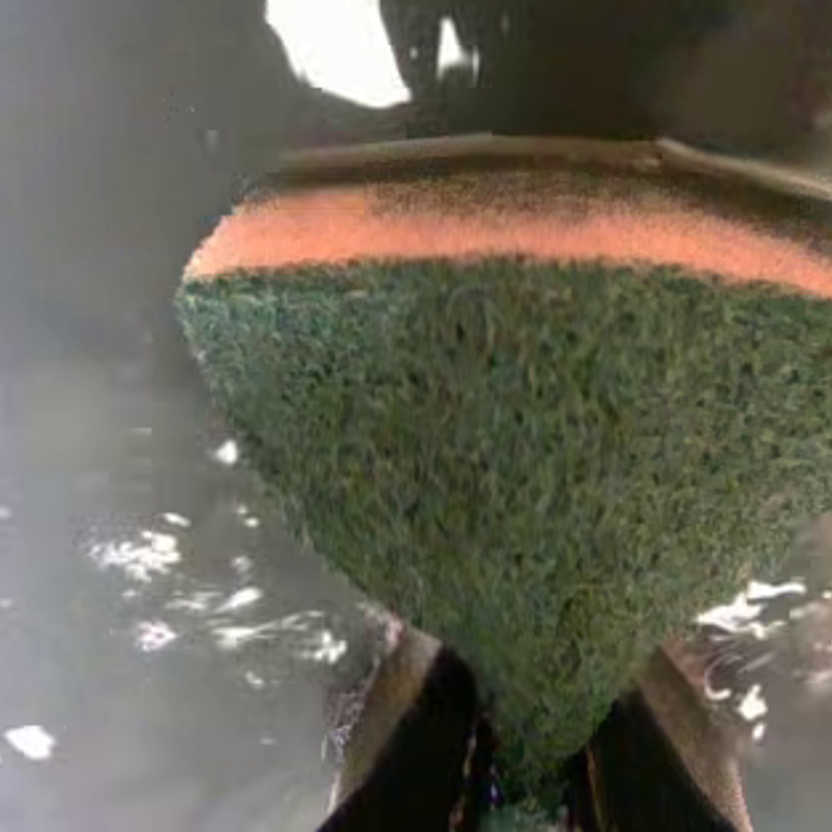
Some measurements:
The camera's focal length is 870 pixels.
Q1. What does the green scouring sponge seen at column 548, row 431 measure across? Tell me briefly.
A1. I'd put it at 2.0 inches.

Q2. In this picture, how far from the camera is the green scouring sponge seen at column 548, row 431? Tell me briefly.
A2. It's roughly 2.6 inches from the lens.

